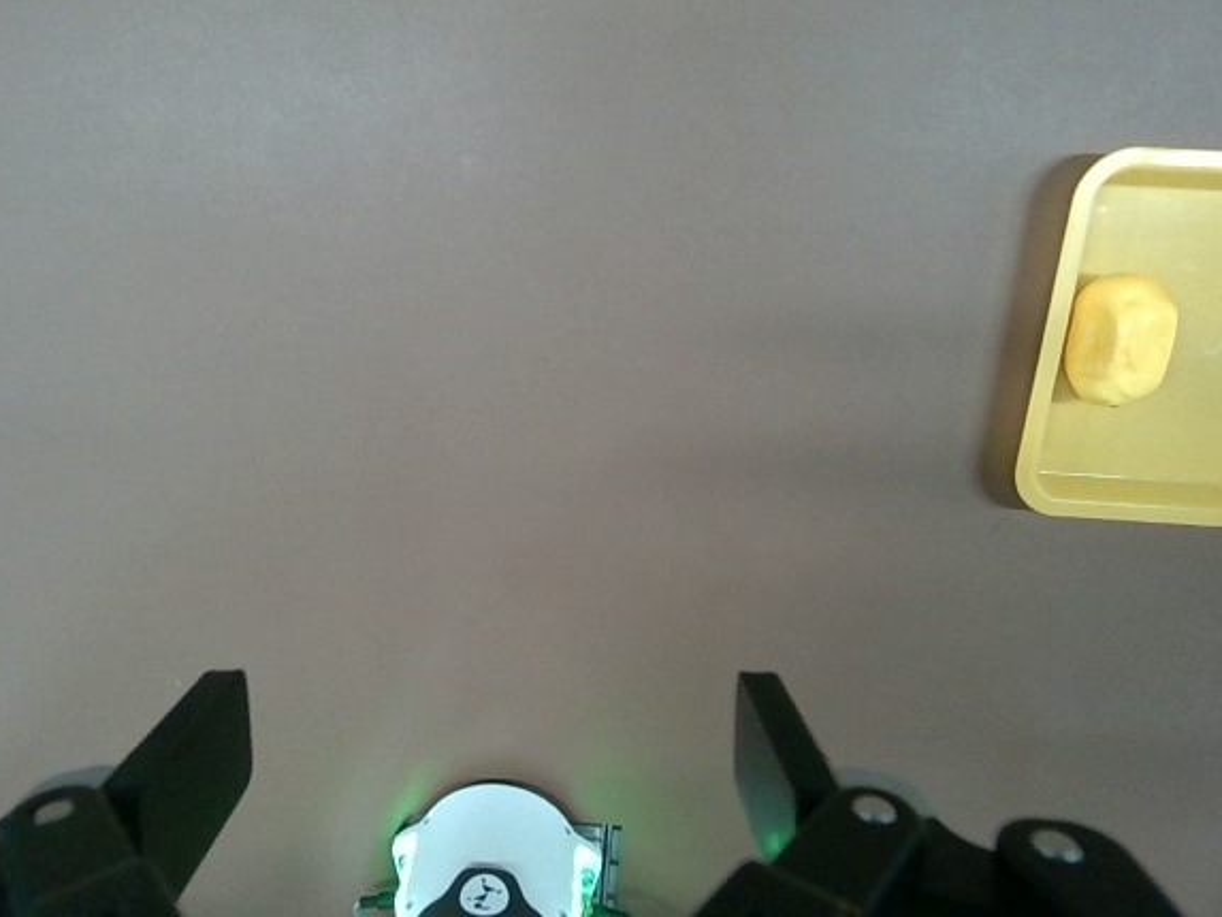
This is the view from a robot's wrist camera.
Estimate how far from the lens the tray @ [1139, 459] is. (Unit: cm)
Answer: 61.4 cm
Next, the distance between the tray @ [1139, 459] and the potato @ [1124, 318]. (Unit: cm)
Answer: 12.9 cm
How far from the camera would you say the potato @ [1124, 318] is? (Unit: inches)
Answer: 21.7 in
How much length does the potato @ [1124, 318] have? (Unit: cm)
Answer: 9.0 cm
